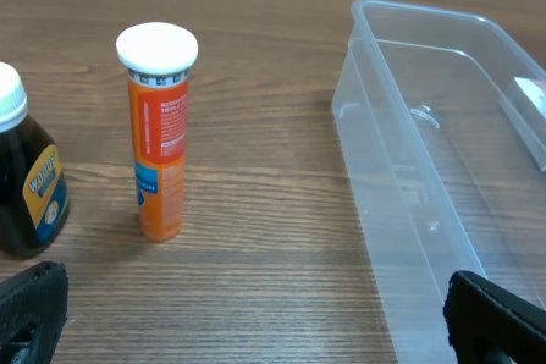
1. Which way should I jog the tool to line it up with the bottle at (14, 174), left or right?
Left
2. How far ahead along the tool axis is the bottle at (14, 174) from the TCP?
94 mm
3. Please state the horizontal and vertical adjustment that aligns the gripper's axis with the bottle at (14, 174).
Left by 117 mm and down by 24 mm
